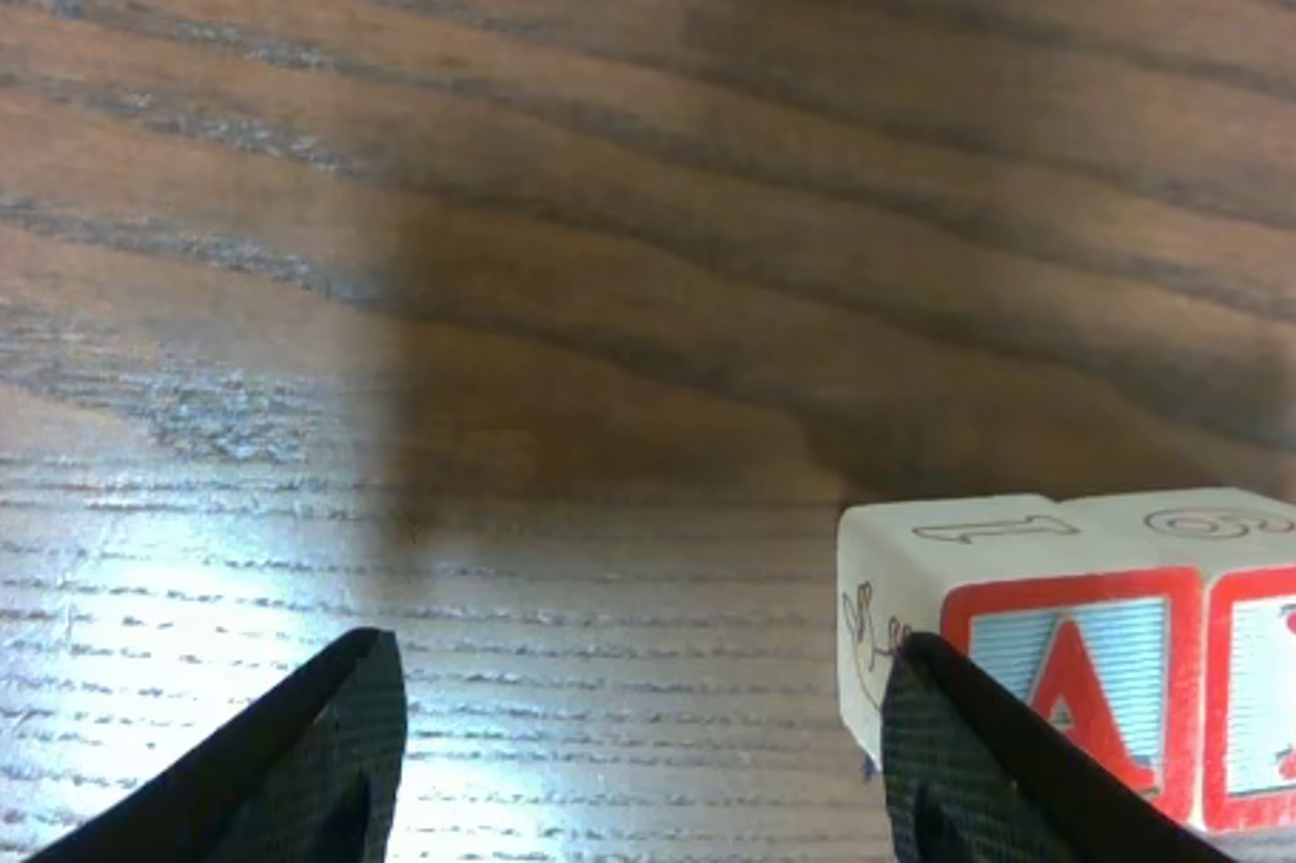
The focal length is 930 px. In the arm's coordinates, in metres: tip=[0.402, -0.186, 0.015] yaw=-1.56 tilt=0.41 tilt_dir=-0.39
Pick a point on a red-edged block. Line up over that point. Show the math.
Red-edged block: at (1080, 639)
Where the gripper would land: (596, 599)
Offset right in the image ≈ 0.045 m
Offset up in the image ≈ 0.005 m, ignoring height (the point only appears below the landing spot because of the viewpoint)
Image right, in the arm's axes = (cos(yaw), sin(yaw)) = (cos(-1.56), sin(-1.56)) = (0.011, -1.000)
Image up, in the arm's axes = (-sin(yaw), cos(yaw)) = (1.000, 0.011)
Move = offset right × image right + offset up × image up = 0.045 × (0.011, -1.000) + 0.005 × (1.000, 0.011) = (0.005, -0.045) m
Goal = tip + move = (0.402, -0.186) + (0.005, -0.045) = (0.407, -0.231) m
Distance to move = √(0.005² + (-0.045)²) = 0.045 m
Lined up to begin with (within 0.02 m)? 0.045 ≥ 0.02, so no
